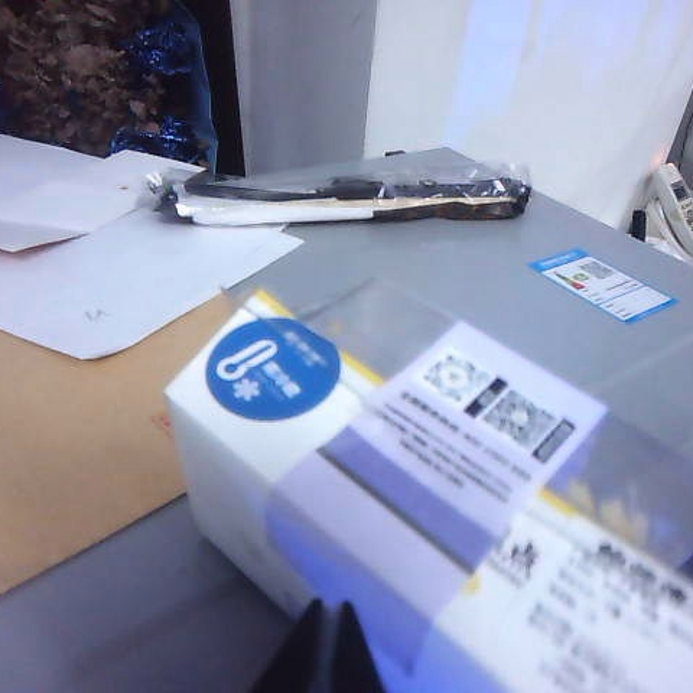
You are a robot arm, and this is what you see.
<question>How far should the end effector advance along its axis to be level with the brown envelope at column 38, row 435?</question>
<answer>About 4.0 inches.</answer>
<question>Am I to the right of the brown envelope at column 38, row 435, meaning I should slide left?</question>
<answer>Yes.</answer>
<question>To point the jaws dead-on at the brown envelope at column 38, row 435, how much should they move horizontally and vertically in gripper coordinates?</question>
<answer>Left by 4.1 inches, then down by 1.8 inches.</answer>
